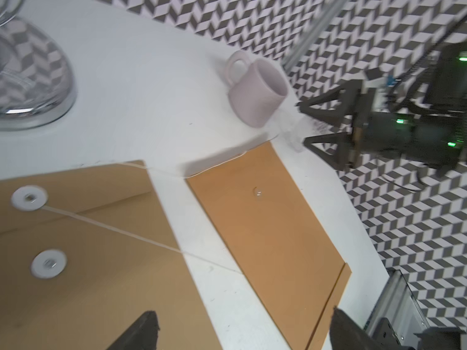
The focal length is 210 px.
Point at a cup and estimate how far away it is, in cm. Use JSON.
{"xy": [257, 94], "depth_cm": 40.3}
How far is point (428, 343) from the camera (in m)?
0.33
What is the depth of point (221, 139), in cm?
40.0
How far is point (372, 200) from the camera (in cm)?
61.3
